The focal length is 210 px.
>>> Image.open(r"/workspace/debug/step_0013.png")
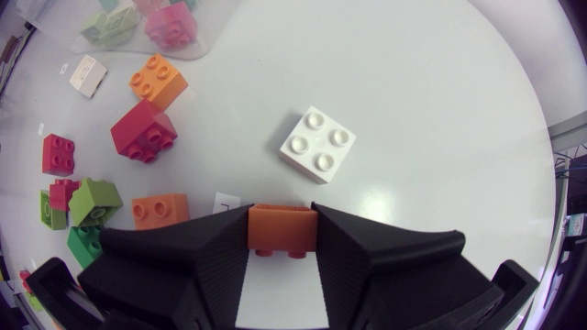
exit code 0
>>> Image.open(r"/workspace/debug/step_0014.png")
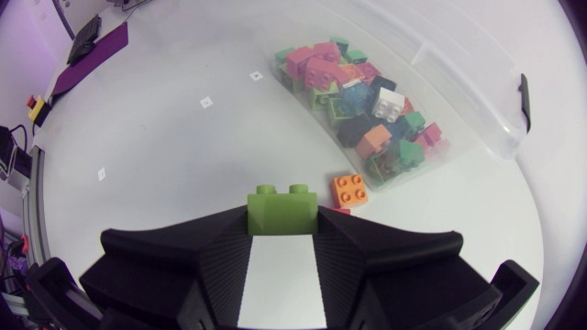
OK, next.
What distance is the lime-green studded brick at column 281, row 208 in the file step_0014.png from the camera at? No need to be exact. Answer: The camera is 90 mm from the lime-green studded brick at column 281, row 208 in the file step_0014.png.
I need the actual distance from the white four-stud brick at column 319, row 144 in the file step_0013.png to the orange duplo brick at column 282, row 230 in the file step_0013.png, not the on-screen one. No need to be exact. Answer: It comes to 49 mm.
